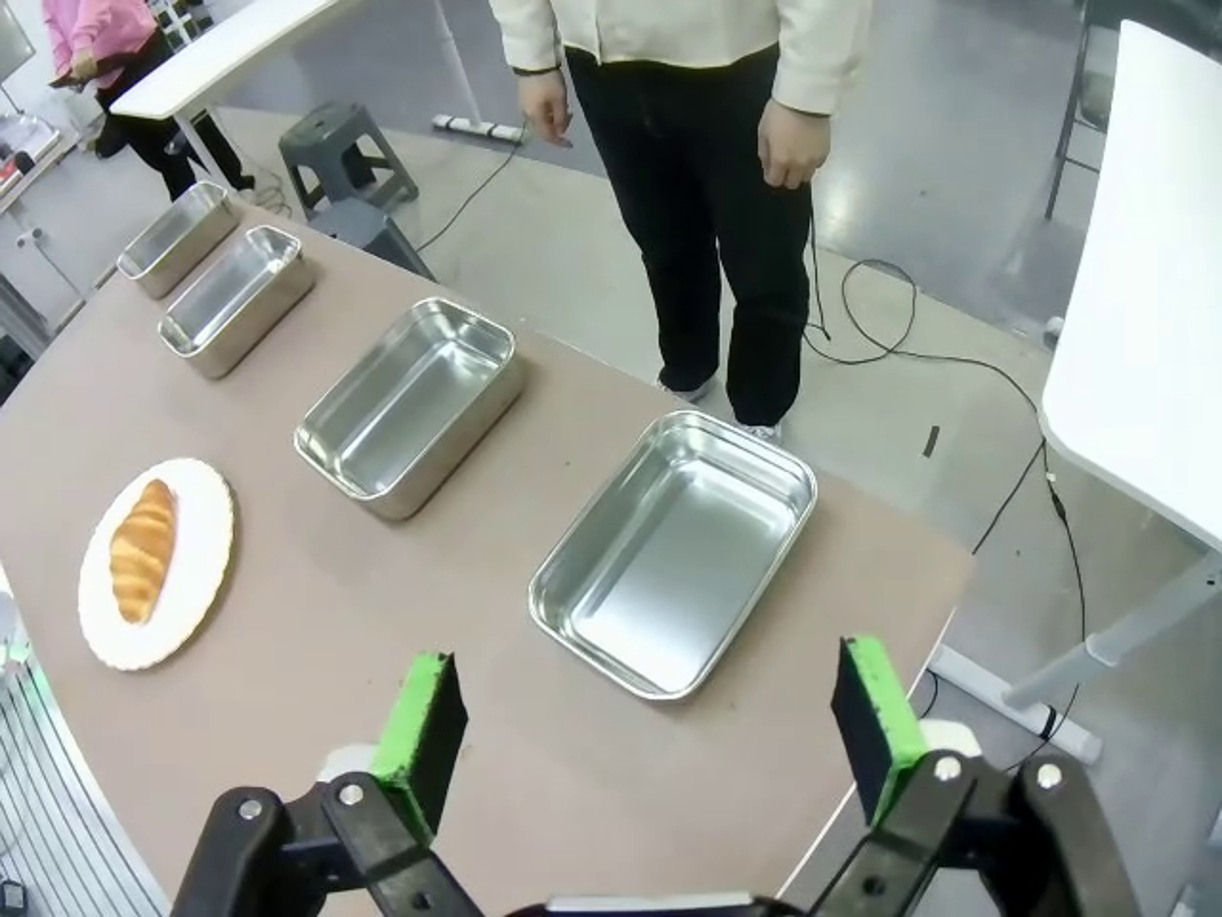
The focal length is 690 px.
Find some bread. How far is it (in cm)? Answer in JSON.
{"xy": [142, 545], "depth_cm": 53.5}
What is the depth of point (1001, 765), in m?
1.085
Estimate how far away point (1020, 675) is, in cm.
117.9
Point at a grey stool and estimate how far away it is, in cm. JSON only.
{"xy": [319, 144], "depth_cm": 204.3}
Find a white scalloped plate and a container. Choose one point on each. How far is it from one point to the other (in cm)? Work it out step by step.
White scalloped plate: at (128, 648), depth ~ 51.3 cm
Container: at (659, 572), depth ~ 48.4 cm
Offset across the image ~ 49.0 cm
Depth offset = 51.3 - 48.4 = 2.9 cm
Straight-line distance = sqrt(offset across the image**2 + depth offset**2) = sqrt(49.0**2 + 2.9**2) = 49.1 cm
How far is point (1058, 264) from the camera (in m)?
1.664
